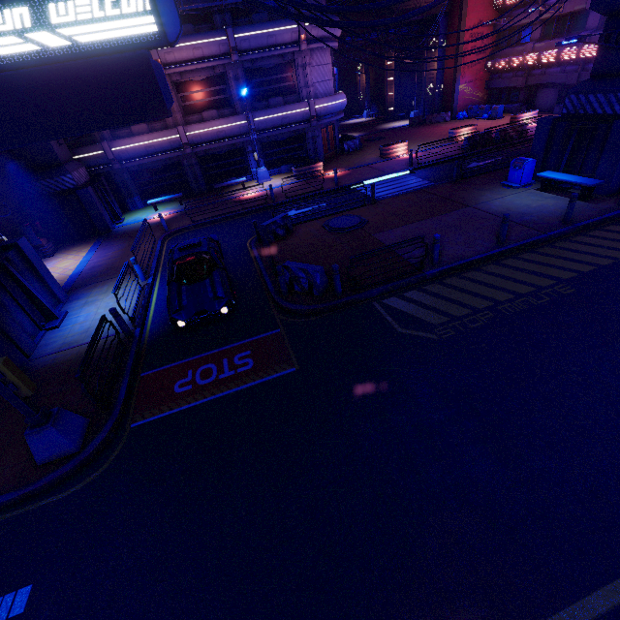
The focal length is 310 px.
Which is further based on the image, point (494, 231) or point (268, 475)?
point (494, 231)

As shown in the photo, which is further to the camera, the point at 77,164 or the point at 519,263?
the point at 77,164

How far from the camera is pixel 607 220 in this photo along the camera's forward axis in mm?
11609

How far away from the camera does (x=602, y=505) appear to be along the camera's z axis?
474cm

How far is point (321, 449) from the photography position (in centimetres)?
616

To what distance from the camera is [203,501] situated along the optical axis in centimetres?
573

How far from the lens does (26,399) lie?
20.6 ft

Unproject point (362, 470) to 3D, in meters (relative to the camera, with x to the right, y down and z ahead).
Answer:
(0.97, 2.96, 5.72)

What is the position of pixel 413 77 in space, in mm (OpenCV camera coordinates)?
(12668, -28606, 38062)

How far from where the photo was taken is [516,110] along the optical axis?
102ft

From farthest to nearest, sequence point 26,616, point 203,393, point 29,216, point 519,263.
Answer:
point 29,216 → point 519,263 → point 203,393 → point 26,616

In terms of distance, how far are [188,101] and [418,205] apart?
60.2 feet

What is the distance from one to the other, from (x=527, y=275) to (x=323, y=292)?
21.0 ft

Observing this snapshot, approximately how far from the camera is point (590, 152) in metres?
13.1

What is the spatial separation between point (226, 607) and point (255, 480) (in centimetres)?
177

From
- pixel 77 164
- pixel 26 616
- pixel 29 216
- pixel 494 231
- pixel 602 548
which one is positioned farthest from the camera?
pixel 77 164

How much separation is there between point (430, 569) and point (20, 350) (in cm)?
1246

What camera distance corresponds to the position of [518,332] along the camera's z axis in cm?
784

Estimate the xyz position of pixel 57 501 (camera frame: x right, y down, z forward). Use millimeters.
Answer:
(-5027, 3812, 6176)

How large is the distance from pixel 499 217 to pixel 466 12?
3003cm

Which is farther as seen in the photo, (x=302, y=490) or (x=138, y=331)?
(x=138, y=331)

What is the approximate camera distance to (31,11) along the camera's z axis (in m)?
3.63

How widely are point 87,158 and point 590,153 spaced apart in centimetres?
2831
